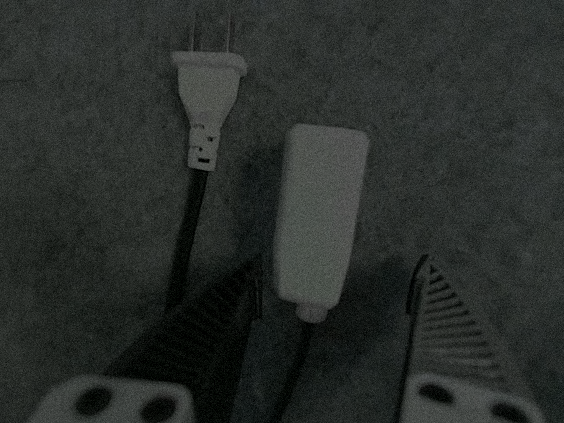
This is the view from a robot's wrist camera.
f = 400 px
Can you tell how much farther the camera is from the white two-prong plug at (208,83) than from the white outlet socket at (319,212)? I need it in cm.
2.6cm.
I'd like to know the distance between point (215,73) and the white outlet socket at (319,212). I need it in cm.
6.3cm.
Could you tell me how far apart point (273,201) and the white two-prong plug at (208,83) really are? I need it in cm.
4.6cm.
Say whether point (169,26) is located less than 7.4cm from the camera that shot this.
No.
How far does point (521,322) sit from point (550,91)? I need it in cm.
7.1cm.
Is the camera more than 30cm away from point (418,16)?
No.
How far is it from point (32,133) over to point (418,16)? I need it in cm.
15.0cm.
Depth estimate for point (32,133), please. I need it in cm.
15.8cm.
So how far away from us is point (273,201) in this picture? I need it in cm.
13.8cm.
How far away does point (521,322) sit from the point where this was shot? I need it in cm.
12.1cm.
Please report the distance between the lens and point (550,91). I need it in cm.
12.1cm.
